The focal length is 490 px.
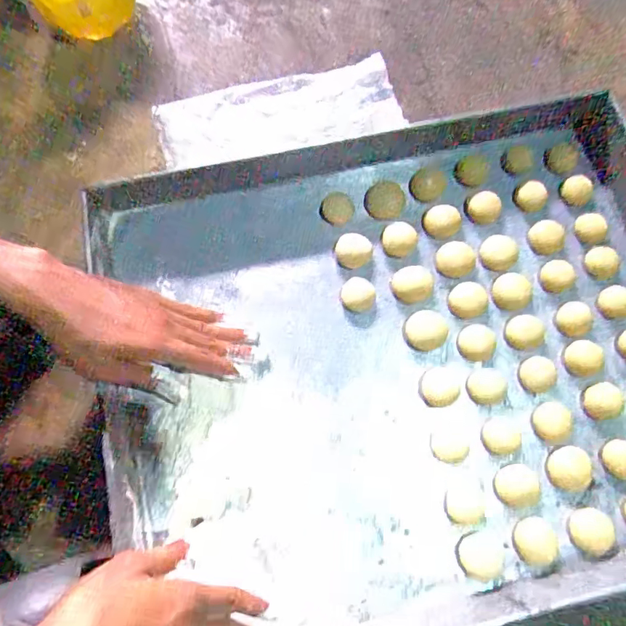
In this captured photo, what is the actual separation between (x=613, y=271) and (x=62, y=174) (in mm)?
556

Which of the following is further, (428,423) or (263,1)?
(263,1)

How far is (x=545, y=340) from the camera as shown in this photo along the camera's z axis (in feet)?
1.47

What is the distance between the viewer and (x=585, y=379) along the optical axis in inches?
17.28

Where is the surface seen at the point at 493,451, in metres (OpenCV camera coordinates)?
(0.158, 0.121, 0.427)

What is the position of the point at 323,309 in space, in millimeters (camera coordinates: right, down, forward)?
(10, -3, 460)

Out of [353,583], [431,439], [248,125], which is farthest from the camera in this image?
[248,125]

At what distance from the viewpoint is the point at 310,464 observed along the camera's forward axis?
0.42 meters

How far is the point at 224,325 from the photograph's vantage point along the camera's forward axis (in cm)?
44.3

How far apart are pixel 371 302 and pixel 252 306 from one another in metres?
0.11

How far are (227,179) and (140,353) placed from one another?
18.1cm

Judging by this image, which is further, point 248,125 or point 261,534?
point 248,125

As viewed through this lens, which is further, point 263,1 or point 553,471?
point 263,1

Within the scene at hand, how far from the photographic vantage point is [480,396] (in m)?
0.44

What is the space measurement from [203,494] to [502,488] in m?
0.26

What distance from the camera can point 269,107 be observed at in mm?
512

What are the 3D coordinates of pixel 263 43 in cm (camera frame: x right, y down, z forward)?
(-5.3, -29.1, 52.5)

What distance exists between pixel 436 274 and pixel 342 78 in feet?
0.74

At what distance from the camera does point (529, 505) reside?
16.23 inches

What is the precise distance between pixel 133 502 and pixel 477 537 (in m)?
0.28

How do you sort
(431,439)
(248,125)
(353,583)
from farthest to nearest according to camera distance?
(248,125) > (431,439) > (353,583)

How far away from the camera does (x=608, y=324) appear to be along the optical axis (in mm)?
444

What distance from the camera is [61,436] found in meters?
0.37
